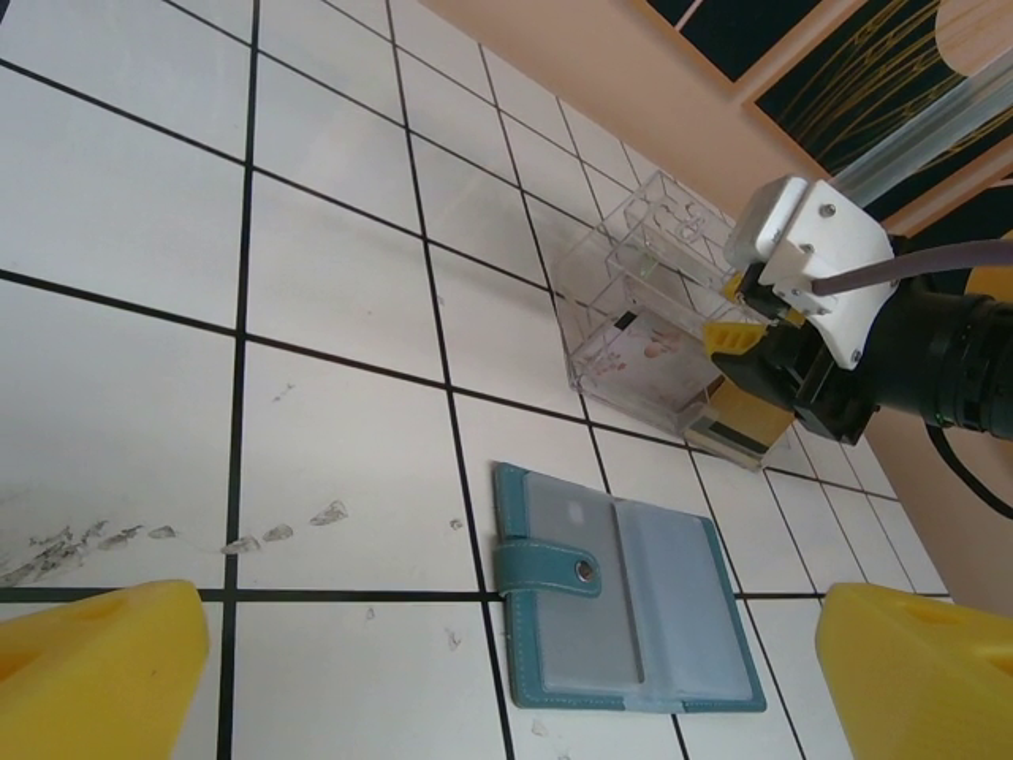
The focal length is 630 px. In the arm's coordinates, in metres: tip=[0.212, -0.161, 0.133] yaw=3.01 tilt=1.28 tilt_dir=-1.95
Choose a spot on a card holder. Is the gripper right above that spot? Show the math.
Card holder: pixel (624, 621)
Where the gripper would land: (211, 752)
Error right in the picture ≈ 0.158 m
Error up in the picture ≈ 0.071 m
Picture right, in the arm's axes = (cos(yaw), sin(yaw)) = (cos(3.01), sin(3.01)) = (-0.991, 0.131)
Picture up, in the arm's axes = (-sin(yaw), cos(yaw)) = (-0.131, -0.991)
Move = error right × picture right + error up × picture up = 0.158 × (-0.991, 0.131) + 0.071 × (-0.131, -0.991) = (-0.166, -0.050) m
Goal = tip + move = (0.212, -0.161) + (-0.166, -0.050) = (0.046, -0.211) m
Distance to move = √((-0.166)² + (-0.050)²) = 0.173 m
Lined up (within 0.02 m)? 0.173 ≥ 0.02, so no
